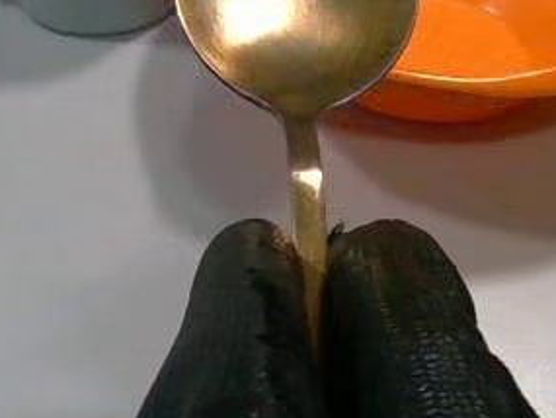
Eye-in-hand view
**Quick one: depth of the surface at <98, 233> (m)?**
About 0.245 metres.

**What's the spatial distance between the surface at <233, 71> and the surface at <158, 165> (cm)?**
About 14.6 centimetres.

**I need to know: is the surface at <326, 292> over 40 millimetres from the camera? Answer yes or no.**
Yes.

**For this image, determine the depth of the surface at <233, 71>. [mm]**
About 126 millimetres.

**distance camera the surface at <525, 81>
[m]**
About 0.212 metres.

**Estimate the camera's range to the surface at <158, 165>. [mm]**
About 268 millimetres.

